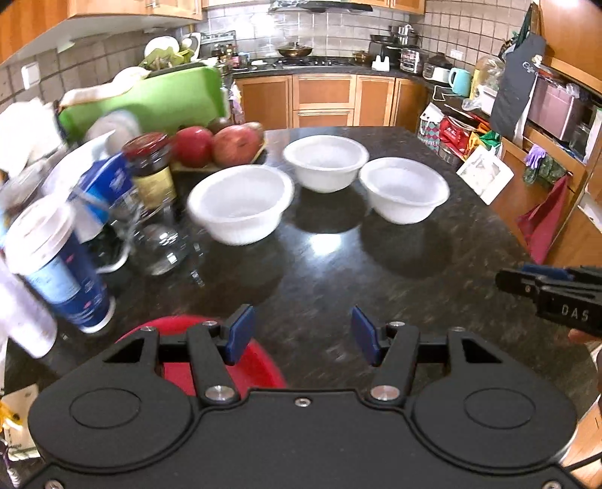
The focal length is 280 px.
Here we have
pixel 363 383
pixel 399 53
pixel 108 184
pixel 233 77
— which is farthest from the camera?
pixel 399 53

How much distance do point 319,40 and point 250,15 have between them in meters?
0.774

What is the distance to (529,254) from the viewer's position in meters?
0.344

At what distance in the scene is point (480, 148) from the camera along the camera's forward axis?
136.0 centimetres

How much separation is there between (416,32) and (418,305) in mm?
3227

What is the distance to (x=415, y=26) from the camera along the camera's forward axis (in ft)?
7.182

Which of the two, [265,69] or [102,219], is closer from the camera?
[102,219]

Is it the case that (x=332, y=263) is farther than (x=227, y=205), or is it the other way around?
(x=227, y=205)

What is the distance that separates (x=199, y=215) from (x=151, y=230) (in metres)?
0.072

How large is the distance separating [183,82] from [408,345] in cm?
61.4

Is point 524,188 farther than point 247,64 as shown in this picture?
No

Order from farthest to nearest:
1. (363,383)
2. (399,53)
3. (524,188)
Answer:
1. (399,53)
2. (524,188)
3. (363,383)

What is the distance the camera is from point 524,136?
1.130 meters

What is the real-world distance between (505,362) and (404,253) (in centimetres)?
29.2

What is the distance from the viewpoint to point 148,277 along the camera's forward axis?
314 mm

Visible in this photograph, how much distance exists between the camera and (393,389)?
0.198ft

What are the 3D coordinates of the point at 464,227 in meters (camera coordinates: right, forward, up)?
(0.249, 0.387, 0.028)

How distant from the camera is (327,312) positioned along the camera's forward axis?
28.6 centimetres

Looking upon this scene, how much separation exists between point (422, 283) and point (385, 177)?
18.1cm

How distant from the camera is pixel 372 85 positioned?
90.31 inches

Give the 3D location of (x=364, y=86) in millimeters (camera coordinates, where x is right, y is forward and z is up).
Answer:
(561, 2296, 1488)

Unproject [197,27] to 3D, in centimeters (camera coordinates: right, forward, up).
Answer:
(-106.9, 202.6, 217.6)

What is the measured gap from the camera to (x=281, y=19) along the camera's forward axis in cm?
215.2
